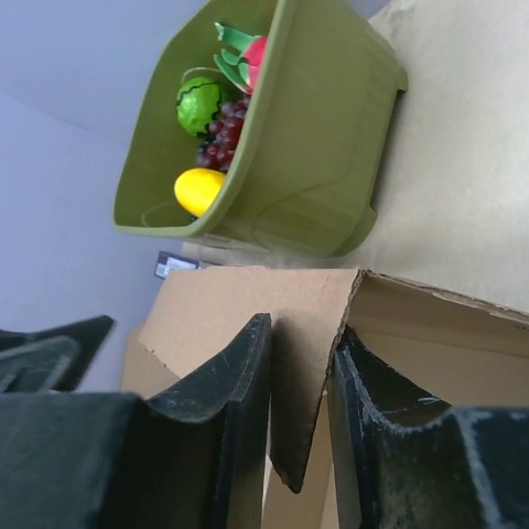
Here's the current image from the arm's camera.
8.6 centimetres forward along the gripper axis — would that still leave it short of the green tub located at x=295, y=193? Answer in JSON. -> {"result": true}
